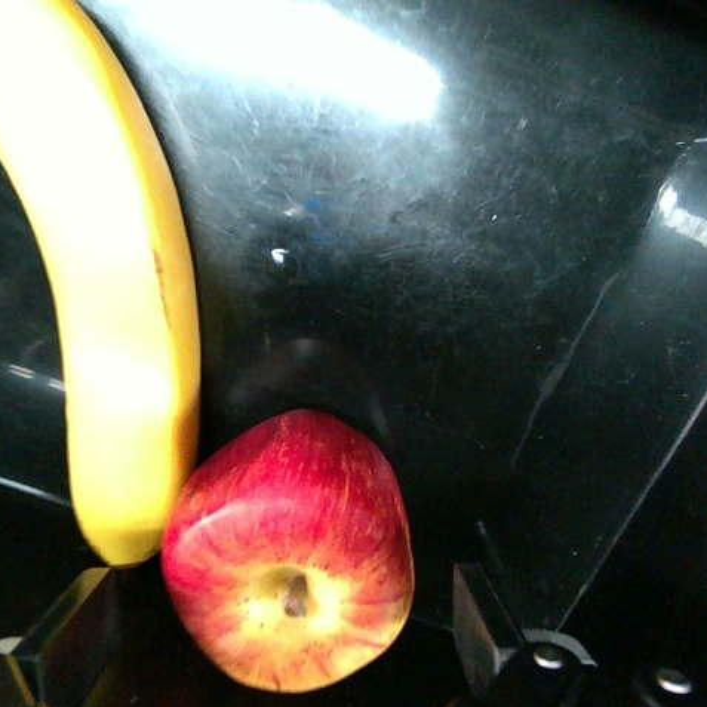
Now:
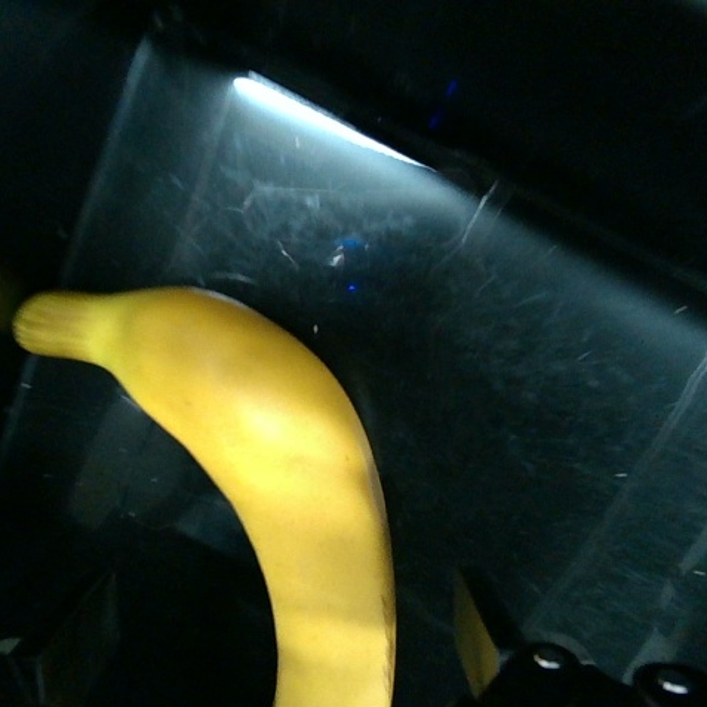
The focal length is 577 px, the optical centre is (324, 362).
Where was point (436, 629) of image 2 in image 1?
[252, 313]
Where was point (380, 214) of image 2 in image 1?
out of view
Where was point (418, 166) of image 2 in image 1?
out of view
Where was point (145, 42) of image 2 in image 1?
out of view
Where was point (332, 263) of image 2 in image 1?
out of view
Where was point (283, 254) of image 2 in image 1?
out of view
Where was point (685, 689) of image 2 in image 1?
on the gripper
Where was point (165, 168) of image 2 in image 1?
out of view
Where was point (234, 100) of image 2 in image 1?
out of view
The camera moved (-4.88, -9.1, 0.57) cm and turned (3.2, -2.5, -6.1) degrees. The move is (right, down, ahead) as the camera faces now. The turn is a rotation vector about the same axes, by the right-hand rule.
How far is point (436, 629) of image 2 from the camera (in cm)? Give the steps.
Same point in image 1: (252, 313)
Lens distortion: small
Corrected for the turn = (252, 313) rotated by (-3.2, 2.5, 6.1) degrees = (281, 339)
Shift in y = 339 - 629 = -290 px
Pixels from centre = 339 - 362 = -23 px
Depth = (focal length * move down - pixels from centre * move ahead) / shift = (577 * (-9.1) - (-23) * 0.57) / (-290) = (-5250.7 - (-13.11)) / (-290) = -5237.59 / (-290) = 18.1 cm
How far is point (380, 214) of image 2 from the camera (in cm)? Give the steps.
Same point in image 1: out of view, so can't triangulate
Estimated depth ~ 14.9 cm
